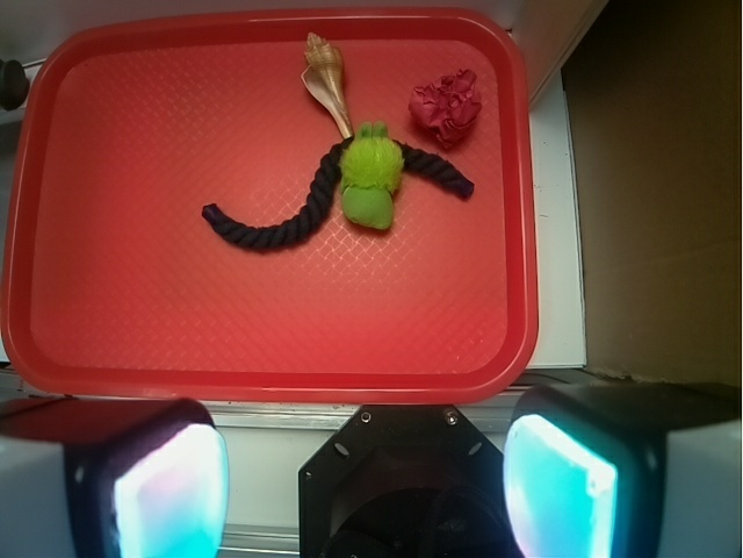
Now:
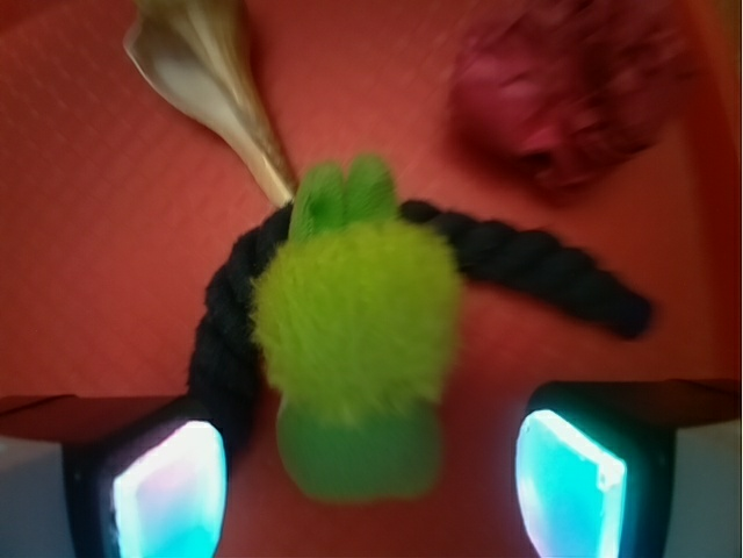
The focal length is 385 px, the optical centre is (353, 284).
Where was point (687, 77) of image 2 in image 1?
[475, 104]
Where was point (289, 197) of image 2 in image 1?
[350, 136]
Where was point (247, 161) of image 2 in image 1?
[336, 121]
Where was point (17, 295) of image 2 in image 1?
[231, 161]
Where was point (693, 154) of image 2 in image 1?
[502, 137]
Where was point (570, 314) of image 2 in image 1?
[445, 187]
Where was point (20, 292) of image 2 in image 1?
[232, 159]
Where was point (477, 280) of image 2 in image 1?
[414, 173]
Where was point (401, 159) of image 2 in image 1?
[392, 128]
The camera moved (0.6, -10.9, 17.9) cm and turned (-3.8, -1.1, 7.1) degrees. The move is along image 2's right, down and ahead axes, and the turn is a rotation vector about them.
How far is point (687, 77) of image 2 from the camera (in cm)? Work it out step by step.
Same point in image 1: (475, 104)
Lens distortion: too large to triangulate
Estimated depth ≈ 6.6 cm
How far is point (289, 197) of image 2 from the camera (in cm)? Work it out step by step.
Same point in image 1: (350, 136)
Lens distortion: small
Without the rotation = (350, 136) rotated by (3.8, 1.1, -7.1) degrees = (337, 107)
Disparity in y = 107 - 197 = -90 px
Pixels from centre = 107 - 284 = -177 px
Depth = (focal length · move down - pixels from centre · move ahead) / disparity = (385 · (-10.9) - (-177) · 17.9) / (-90) = (-4196.5 - (-3168.3)) / (-90) = -1028.2 / (-90) = 11.4 cm
